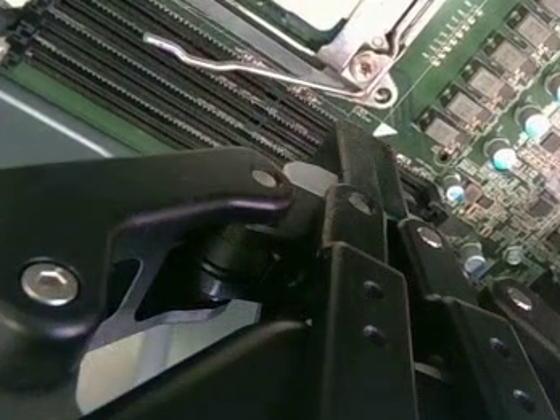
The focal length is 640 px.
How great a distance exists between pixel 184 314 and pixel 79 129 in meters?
0.119

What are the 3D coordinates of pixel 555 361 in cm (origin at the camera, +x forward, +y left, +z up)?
(10.3, -4.6, -2.5)

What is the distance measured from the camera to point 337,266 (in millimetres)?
94

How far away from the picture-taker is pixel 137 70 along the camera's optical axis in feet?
0.655

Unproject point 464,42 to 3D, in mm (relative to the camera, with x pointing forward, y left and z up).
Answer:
(196, -58, 53)

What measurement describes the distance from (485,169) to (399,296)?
0.141 meters

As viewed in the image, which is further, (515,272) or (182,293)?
(515,272)

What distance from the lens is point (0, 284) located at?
0.069 m

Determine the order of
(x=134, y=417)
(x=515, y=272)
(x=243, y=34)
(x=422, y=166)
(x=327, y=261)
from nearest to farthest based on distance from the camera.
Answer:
1. (x=134, y=417)
2. (x=327, y=261)
3. (x=243, y=34)
4. (x=422, y=166)
5. (x=515, y=272)

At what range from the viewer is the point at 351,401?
7.0cm

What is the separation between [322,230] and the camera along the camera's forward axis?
0.110 meters

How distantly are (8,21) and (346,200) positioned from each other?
0.377ft

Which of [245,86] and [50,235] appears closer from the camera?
[50,235]

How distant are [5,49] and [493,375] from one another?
0.525 feet

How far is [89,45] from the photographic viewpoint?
7.64 inches

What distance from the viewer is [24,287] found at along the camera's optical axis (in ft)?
0.230

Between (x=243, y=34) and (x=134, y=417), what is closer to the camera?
(x=134, y=417)

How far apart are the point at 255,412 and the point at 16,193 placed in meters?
0.041

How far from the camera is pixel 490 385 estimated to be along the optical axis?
83 mm

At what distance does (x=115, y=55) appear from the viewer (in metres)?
0.197

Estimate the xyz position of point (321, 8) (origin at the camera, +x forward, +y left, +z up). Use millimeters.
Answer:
(183, -12, 59)

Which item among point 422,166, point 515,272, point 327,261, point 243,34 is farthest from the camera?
point 515,272

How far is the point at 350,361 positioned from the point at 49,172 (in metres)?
0.048
